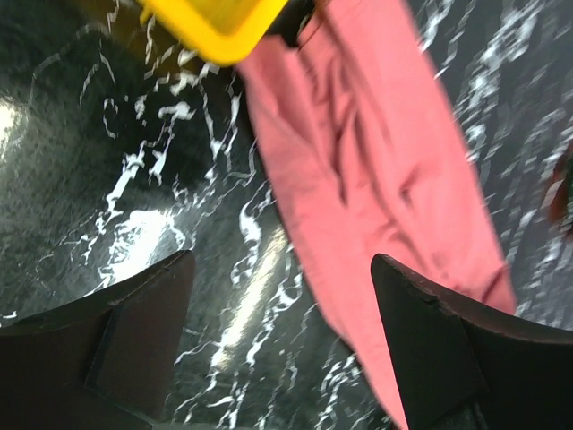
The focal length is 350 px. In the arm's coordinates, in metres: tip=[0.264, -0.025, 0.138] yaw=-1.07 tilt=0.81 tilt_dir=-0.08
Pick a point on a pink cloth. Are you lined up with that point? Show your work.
Pink cloth: pixel (363, 148)
Going straight down, the gripper lands at: (197, 211)
Error right in the picture ≈ 0.144 m
Error up in the picture ≈ 0.047 m
Picture right, in the arm's axes = (cos(yaw), sin(yaw)) = (cos(-1.07), sin(-1.07)) = (0.480, -0.877)
Picture up, in the arm's axes = (-sin(yaw), cos(yaw)) = (0.877, 0.480)
Move = error right × picture right + error up × picture up = 0.144 × (0.480, -0.877) + 0.047 × (0.877, 0.480) = (0.110, -0.104) m
New position = tip + move = (0.264, -0.025) + (0.110, -0.104) = (0.374, -0.129) m
Length of the move = √(0.110² + (-0.104)²) = 0.151 m
Lined up (within 0.02 m)? 0.151 ≥ 0.02, so no
